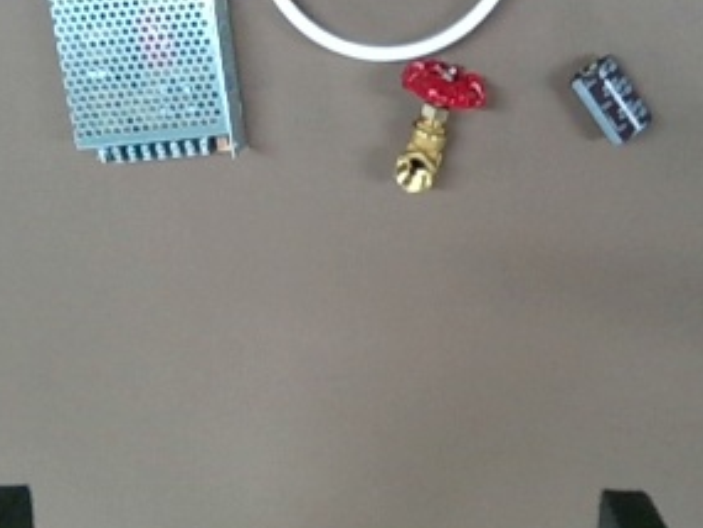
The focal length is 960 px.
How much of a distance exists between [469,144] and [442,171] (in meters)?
0.024

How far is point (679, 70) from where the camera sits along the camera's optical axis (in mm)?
569

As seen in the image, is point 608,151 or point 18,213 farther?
point 18,213

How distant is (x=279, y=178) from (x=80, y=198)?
0.135m

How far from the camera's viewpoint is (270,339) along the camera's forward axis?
0.656 metres

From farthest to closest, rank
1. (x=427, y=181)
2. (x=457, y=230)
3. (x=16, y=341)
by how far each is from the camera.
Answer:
(x=16, y=341) > (x=457, y=230) > (x=427, y=181)

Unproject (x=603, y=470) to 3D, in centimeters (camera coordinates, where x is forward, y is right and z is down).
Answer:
(66.2, 17.2, 14.0)

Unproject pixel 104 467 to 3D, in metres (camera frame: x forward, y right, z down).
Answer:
(0.702, -0.176, 0.144)

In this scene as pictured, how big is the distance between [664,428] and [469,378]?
0.135 m

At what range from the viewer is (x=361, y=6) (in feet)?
1.894

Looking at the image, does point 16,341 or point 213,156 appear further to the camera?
point 16,341

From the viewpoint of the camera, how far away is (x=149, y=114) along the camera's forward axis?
582 millimetres

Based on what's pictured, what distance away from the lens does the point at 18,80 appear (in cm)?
61.4

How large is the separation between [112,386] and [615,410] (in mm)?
345

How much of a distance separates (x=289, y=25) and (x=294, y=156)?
0.083 metres

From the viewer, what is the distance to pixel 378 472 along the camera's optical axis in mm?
680

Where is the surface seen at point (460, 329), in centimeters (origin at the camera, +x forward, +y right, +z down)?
(63.9, 7.2, 4.2)

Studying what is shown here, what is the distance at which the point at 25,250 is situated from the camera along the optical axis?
0.653 meters

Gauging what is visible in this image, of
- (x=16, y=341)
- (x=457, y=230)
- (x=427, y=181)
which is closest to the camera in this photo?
(x=427, y=181)

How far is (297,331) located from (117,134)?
0.177 meters

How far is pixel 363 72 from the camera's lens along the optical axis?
590 mm

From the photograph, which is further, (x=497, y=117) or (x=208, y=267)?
(x=208, y=267)

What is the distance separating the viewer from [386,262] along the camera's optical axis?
629mm
